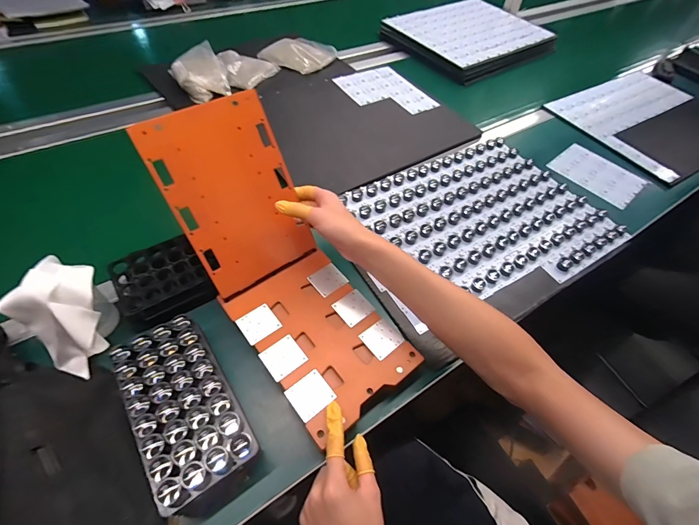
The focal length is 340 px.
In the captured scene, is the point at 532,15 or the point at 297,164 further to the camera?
the point at 532,15

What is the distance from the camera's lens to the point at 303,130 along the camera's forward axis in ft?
2.42

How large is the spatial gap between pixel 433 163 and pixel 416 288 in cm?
39.3

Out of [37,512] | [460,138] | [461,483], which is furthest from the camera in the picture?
[460,138]

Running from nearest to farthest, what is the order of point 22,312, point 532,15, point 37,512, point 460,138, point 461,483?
point 37,512
point 22,312
point 461,483
point 460,138
point 532,15

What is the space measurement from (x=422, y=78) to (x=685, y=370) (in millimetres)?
1344

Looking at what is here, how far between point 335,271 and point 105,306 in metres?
0.32

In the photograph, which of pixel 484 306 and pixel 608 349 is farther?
pixel 608 349

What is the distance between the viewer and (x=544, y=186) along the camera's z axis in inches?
27.82

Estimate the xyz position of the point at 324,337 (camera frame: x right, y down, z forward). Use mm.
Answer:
(-34, 101, 462)

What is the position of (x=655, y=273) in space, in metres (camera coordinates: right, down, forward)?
(0.790, 0.028, 0.884)

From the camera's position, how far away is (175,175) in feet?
1.36

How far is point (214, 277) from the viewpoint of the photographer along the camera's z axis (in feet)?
1.50

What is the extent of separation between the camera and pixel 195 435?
0.35m

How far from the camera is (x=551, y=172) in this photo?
2.466ft

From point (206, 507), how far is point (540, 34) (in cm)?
143.9

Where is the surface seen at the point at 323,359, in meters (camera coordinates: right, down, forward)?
(-0.033, 0.126, 0.444)

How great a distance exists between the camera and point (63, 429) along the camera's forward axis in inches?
15.35

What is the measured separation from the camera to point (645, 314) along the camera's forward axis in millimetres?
1043

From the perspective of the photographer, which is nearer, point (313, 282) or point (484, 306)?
point (484, 306)

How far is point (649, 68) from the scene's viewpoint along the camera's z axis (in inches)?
43.20

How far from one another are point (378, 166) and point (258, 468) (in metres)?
0.56

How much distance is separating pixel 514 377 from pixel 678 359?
49.57 inches
